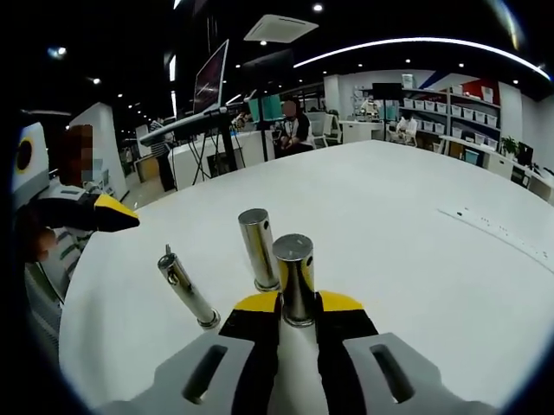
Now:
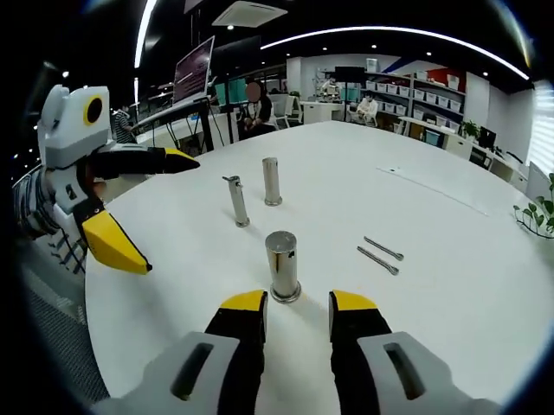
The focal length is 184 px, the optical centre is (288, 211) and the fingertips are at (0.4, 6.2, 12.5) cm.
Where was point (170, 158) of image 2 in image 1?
[100, 211]
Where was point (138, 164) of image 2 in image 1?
[72, 216]
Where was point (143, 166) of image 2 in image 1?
[76, 219]
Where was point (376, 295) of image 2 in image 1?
out of view
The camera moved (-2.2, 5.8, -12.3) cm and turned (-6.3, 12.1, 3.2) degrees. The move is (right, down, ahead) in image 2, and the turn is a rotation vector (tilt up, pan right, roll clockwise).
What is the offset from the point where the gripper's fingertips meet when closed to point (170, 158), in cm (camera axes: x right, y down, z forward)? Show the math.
In image 1: (100, 211)
Lens distortion: too large to triangulate
Depth by eye: about 17.0 cm
Right of the camera: about -13.4 cm
Down from the camera: about -6.0 cm
From the fingertips = (right, down, depth) - fingertips = (-13.4, -6.0, 17.0) - (0.4, 6.2, 12.5) = (-13.8, -12.2, 4.5) cm
If I closed now, would that point be between the fingertips? no
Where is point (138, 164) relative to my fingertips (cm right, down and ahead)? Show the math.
In image 1: (72, 216)
Lens distortion: too large to triangulate
Depth by eye: about 14.6 cm
Right of the camera: about -16.4 cm
Down from the camera: about -5.1 cm
From the fingertips = (right, down, depth) - fingertips = (-16.4, -5.1, 14.6) - (0.4, 6.2, 12.5) = (-16.8, -11.3, 2.1) cm
If I closed now, would that point be between the fingertips? no
